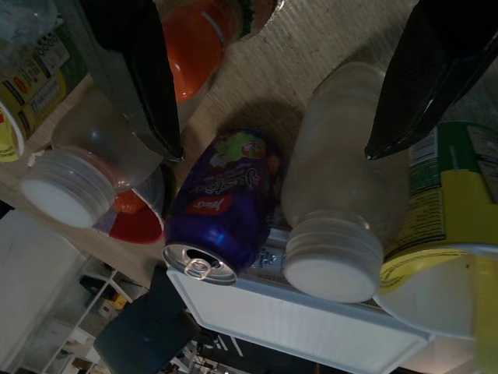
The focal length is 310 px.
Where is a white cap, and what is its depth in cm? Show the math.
Location: (333, 269)
Opposite edges: (286, 255), (381, 265)
Size in the image = sqrt((381 - 286)^2 + (265 - 255)^2) = 96 px
Real size: about 3.6 cm
Distance from the camera = focal length * real size / size in the image = 310 * 3.6 / 96 = 11.6 cm
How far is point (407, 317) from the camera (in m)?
0.171
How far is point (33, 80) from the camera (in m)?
0.151
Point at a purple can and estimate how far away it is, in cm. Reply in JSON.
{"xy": [219, 203], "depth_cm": 18.2}
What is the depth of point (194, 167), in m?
0.226
